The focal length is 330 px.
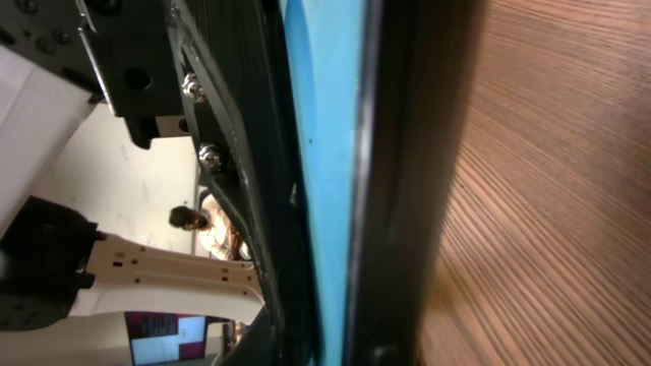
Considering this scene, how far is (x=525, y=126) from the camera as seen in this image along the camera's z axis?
0.272m

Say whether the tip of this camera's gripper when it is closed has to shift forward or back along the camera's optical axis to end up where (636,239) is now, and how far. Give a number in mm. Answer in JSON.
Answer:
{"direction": "forward", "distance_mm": 106}

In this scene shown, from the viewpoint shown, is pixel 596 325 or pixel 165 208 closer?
pixel 596 325

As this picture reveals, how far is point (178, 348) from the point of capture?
1.525 metres

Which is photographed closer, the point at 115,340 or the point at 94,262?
the point at 94,262

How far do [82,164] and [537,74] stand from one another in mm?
2932

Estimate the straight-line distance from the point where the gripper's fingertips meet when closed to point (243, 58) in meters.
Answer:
0.070

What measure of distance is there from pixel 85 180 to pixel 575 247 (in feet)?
9.856

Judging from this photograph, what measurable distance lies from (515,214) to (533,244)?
2.8cm

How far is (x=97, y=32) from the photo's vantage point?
0.083 metres

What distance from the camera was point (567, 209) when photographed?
23.8 centimetres

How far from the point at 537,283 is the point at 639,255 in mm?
71

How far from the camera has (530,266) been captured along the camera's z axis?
26.3 cm

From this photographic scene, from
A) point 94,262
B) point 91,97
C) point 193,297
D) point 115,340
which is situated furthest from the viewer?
point 115,340

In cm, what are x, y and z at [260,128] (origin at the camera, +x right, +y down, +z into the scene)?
(-1.0, -0.9, 5.3)

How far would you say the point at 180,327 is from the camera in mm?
1476

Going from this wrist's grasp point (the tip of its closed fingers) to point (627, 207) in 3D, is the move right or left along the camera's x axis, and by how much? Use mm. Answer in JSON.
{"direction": "right", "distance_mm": 192}

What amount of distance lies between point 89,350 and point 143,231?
0.919 meters

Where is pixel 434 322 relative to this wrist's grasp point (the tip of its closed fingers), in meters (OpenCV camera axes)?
(0.124, 0.120, 0.267)

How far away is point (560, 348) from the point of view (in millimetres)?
238

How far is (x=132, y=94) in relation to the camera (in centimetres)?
9.3

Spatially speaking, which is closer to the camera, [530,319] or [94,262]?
[530,319]

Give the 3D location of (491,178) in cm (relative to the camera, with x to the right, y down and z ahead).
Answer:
(15.5, -0.3, 30.2)

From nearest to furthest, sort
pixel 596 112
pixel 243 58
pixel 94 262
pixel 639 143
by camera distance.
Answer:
pixel 243 58 < pixel 639 143 < pixel 596 112 < pixel 94 262

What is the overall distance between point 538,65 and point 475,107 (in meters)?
0.066

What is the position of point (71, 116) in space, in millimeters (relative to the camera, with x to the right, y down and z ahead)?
(-133, -35, 173)

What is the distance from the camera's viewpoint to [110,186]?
256.1 centimetres
